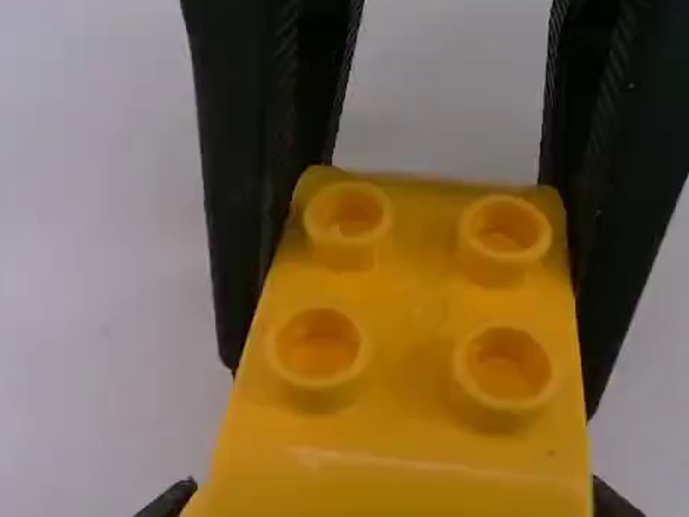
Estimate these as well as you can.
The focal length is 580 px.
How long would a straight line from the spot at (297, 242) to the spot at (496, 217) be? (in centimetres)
2.4 centimetres
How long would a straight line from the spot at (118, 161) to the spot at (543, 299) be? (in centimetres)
13.2 centimetres
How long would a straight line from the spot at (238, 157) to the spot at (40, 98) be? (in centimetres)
14.8 centimetres
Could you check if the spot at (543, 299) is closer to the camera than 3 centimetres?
no
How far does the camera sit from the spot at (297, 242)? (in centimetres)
6.8 centimetres
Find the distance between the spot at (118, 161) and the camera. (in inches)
6.4 inches
